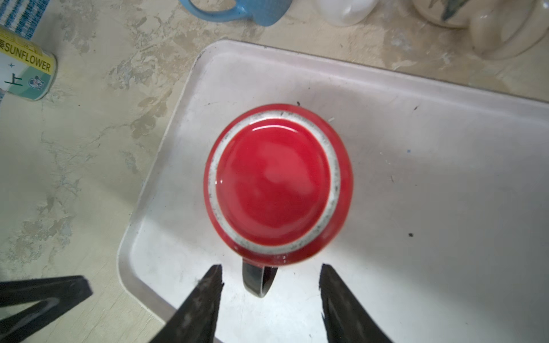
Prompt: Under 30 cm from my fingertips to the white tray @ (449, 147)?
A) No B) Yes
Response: B)

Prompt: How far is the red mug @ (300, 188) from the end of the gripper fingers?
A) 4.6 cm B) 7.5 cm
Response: A)

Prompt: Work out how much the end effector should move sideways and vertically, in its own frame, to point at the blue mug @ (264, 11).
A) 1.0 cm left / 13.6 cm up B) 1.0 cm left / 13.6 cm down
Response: A)

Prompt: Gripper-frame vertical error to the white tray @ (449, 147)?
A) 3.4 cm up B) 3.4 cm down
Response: A)

